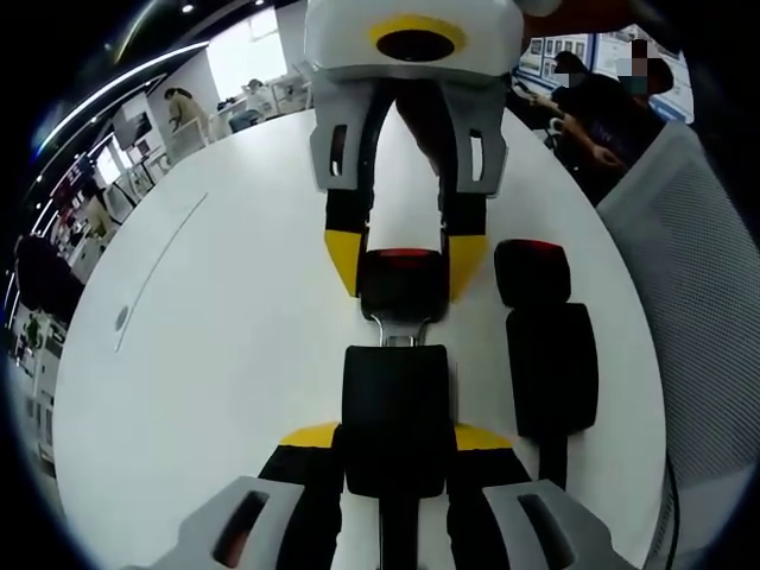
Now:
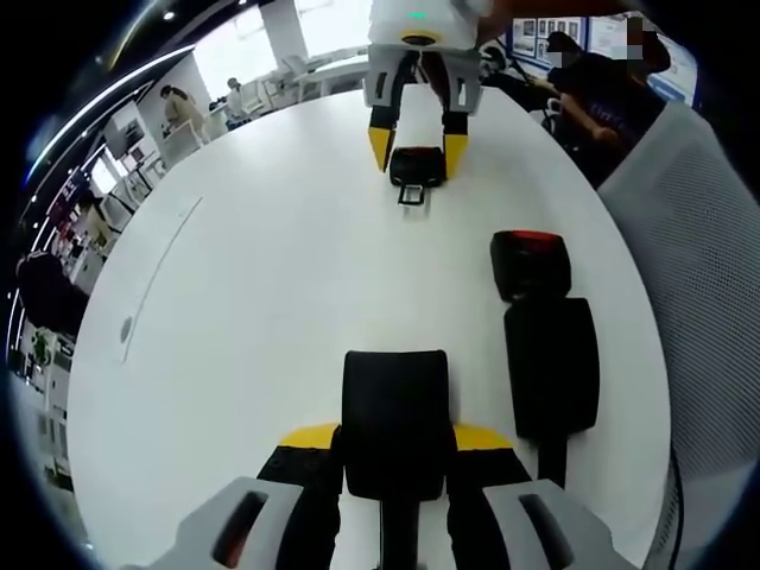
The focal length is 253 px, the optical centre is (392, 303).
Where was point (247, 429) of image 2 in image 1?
[242, 426]
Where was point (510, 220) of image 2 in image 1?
[511, 230]
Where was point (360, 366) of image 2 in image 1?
[360, 362]
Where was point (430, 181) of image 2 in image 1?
moved
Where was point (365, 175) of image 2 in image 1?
hidden
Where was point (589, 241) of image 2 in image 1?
[587, 253]
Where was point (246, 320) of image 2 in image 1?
[246, 315]
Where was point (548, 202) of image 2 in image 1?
[547, 215]
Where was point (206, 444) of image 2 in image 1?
[197, 440]
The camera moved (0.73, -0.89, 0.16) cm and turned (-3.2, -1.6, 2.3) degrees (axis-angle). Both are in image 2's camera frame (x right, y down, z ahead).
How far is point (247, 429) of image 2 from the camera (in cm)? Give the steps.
Same point in image 1: (242, 426)
Lens distortion: too large to triangulate
Depth by eye ~ 13.9 cm
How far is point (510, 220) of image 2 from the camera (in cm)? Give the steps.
Same point in image 1: (511, 230)
Lens distortion: too large to triangulate
Depth by eye ~ 19.3 cm
